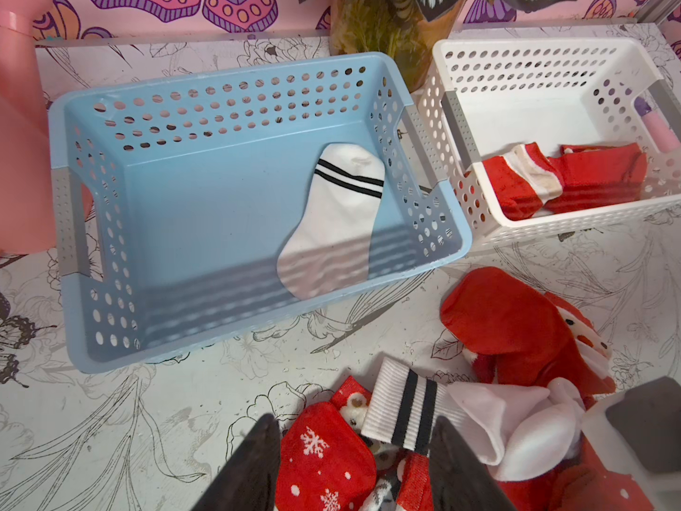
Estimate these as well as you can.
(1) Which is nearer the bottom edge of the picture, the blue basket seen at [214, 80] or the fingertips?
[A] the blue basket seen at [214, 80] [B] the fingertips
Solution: [B]
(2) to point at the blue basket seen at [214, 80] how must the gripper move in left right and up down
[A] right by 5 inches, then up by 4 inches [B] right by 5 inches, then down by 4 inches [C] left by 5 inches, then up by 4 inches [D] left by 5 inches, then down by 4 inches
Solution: [C]
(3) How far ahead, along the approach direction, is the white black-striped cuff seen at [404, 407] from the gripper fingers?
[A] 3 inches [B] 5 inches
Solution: [B]
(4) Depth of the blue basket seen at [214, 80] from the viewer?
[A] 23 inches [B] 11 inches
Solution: [B]
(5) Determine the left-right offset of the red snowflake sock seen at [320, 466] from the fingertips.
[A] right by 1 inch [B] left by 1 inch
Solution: [B]
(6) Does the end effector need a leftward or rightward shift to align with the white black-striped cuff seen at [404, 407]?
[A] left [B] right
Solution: [B]
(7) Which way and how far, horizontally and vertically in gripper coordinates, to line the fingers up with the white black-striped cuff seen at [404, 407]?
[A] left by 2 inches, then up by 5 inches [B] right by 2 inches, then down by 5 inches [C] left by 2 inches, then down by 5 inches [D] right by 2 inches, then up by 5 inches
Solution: [B]
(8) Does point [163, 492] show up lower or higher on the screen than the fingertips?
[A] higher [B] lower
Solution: [B]
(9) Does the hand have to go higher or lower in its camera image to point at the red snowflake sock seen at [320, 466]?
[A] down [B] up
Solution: [A]
